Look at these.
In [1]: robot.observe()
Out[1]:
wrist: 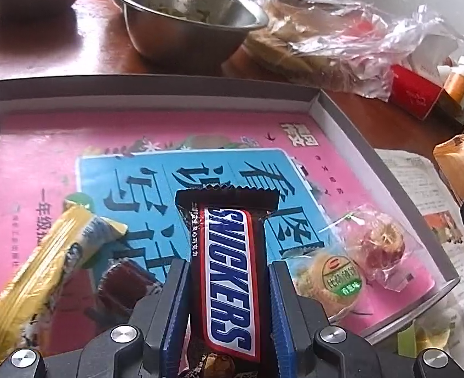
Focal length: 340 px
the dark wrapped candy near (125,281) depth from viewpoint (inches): 6
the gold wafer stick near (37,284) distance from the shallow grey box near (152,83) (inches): 7
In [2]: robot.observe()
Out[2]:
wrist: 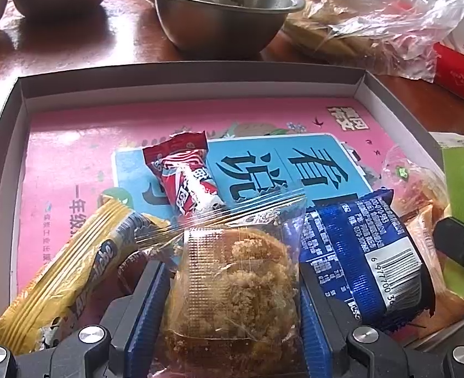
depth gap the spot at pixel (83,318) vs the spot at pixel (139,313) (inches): 1
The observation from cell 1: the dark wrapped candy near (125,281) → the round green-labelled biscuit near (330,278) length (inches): 4
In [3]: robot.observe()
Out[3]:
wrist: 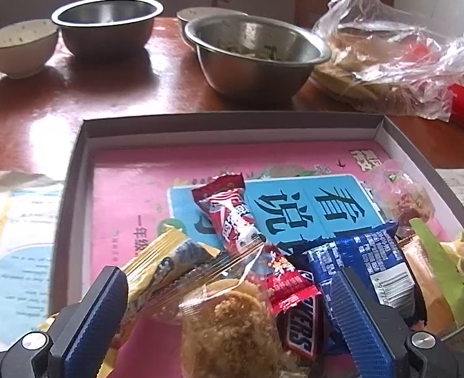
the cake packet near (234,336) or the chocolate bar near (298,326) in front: cake packet
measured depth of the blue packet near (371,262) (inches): 7
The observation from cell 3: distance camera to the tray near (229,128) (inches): 12
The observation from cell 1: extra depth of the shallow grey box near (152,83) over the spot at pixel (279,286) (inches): 6
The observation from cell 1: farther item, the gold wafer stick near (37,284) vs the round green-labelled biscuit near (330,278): round green-labelled biscuit
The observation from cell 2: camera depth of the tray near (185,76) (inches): 10
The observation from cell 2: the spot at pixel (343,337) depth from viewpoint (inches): 3
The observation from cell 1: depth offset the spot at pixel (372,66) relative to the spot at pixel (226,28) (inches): 3
